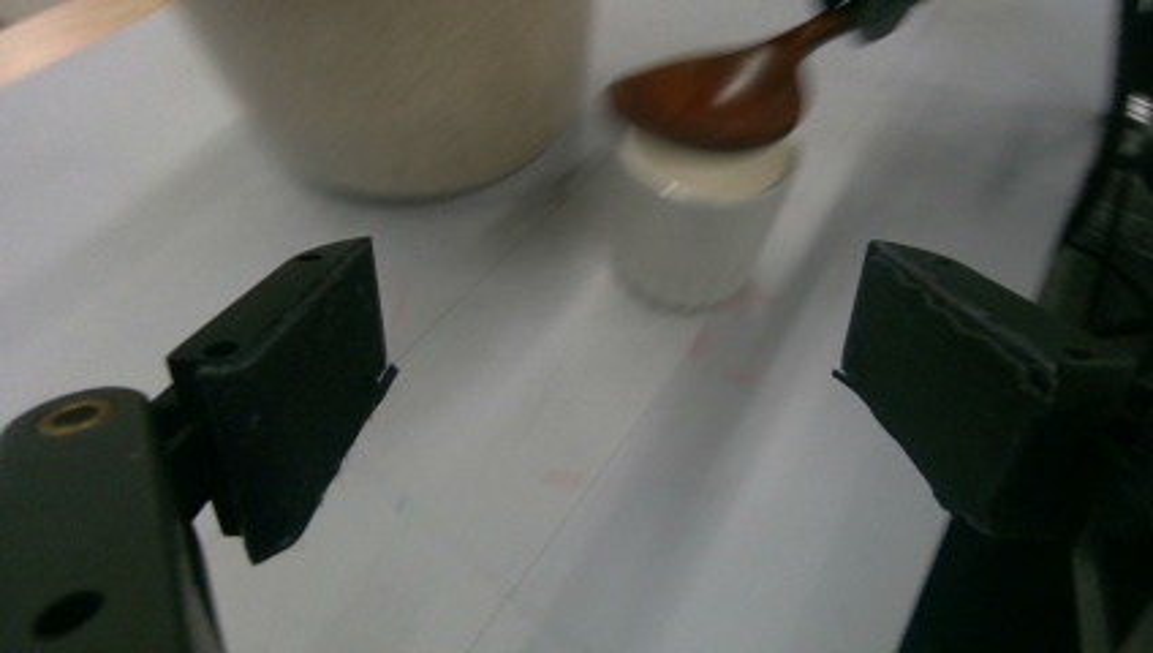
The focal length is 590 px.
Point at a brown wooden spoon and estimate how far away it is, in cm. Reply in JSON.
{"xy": [719, 102], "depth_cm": 19.0}
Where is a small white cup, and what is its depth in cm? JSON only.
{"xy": [697, 197], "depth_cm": 19.5}
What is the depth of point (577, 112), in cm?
31.7
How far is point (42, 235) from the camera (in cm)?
26.7
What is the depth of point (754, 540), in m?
0.203
